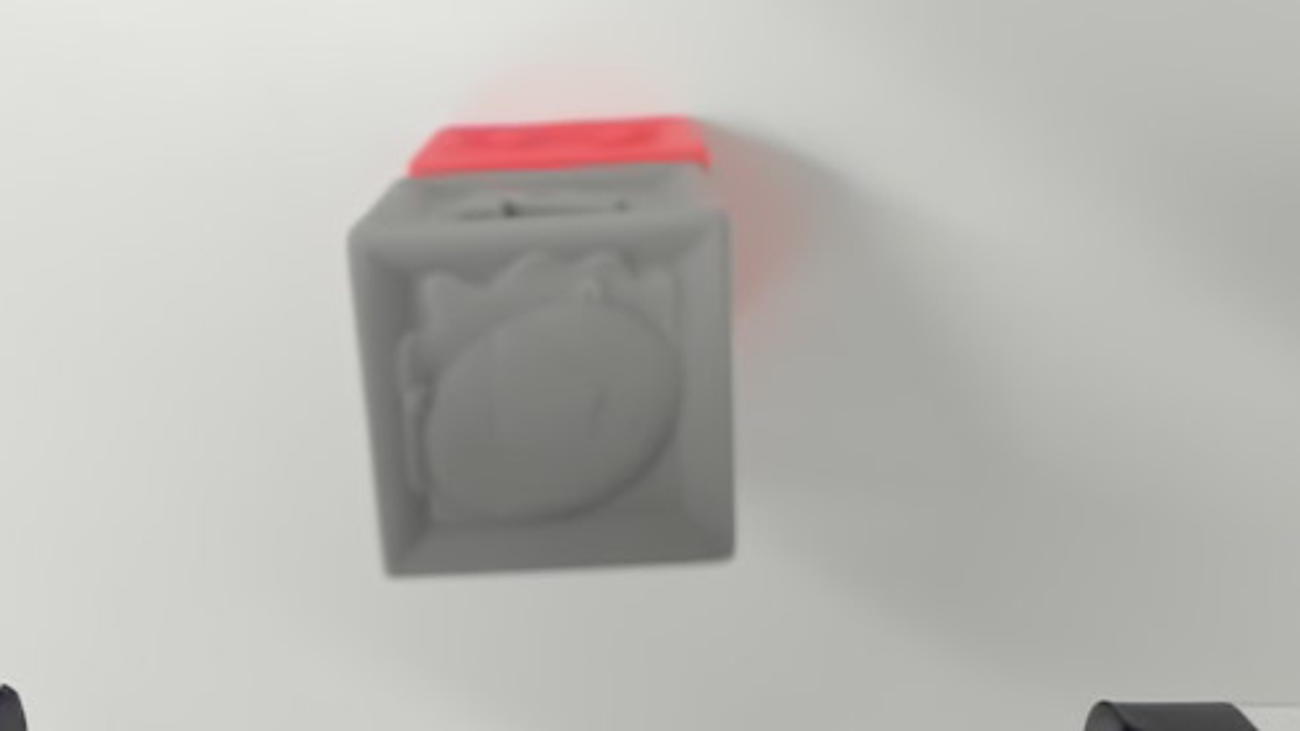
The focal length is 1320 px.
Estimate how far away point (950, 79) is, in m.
0.286
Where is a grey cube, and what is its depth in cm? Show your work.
Position in the image: (541, 310)
Endpoints: (365, 379), (729, 358)
Apparent size = √((729 − 365)² + (379 − 358)²) = 365 px
Actual size ≈ 5.4 cm
Distance = focal length × actual size / apparent size = 1320 × 5.4 / 365 = 19.5 cm
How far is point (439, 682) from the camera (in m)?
0.327
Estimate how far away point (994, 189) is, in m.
0.292
